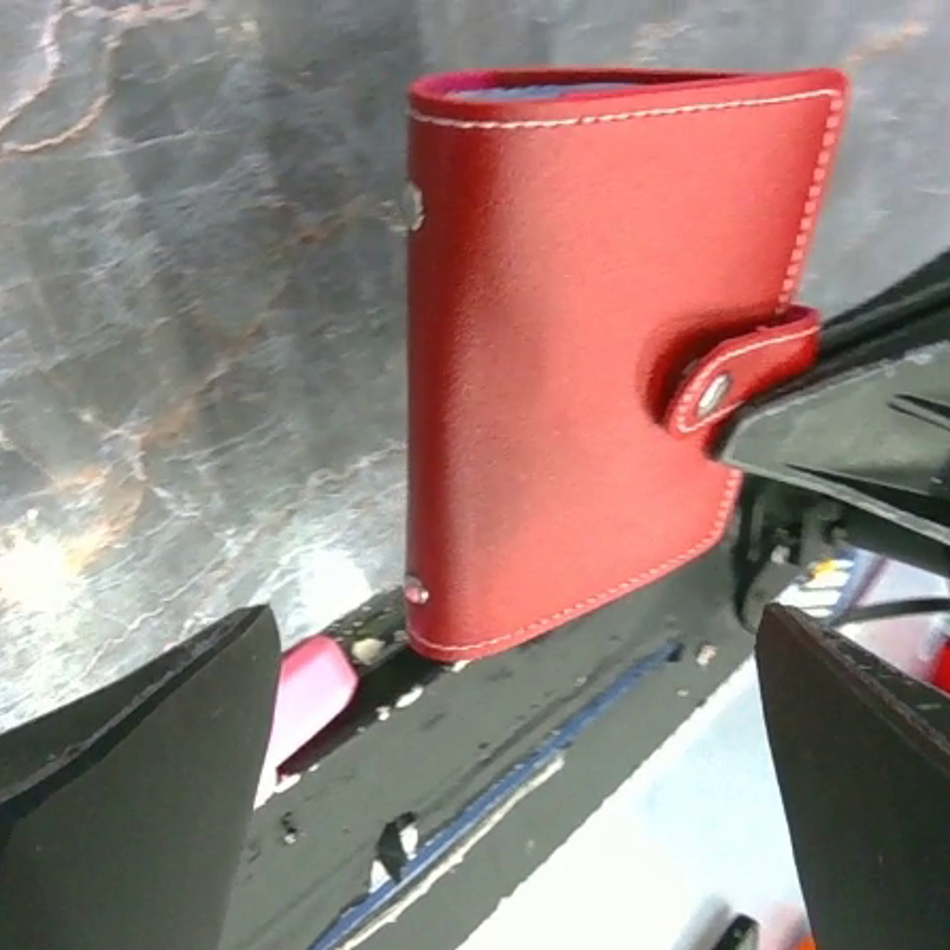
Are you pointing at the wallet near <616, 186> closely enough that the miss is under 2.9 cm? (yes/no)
No
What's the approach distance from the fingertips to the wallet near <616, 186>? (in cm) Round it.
Approx. 4 cm
